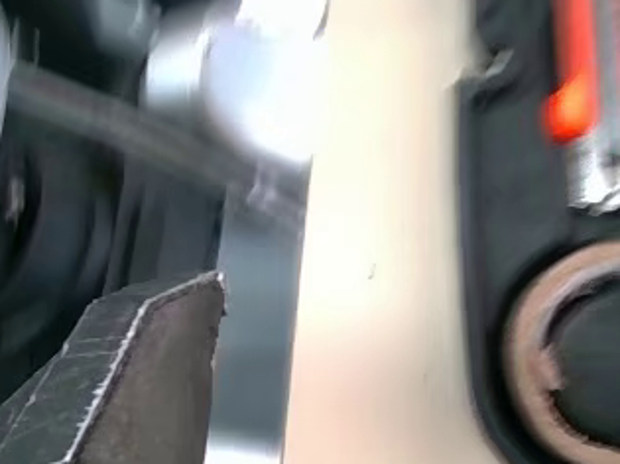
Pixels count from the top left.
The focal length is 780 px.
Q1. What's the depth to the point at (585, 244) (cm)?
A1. approx. 18 centimetres

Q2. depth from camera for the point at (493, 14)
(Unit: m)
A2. approx. 0.21 metres

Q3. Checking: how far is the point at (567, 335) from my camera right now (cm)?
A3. approx. 17 centimetres

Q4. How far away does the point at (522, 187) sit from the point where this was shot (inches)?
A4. approx. 7 inches

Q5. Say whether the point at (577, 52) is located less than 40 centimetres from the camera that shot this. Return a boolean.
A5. true

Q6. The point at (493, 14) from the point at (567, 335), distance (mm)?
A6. approx. 89 millimetres

